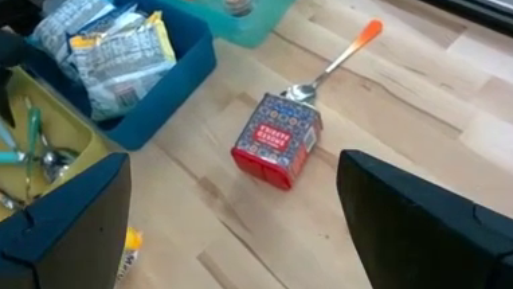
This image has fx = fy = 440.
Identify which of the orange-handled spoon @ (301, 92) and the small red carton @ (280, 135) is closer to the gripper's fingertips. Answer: The small red carton
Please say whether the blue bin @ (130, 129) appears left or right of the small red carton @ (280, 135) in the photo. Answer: Left
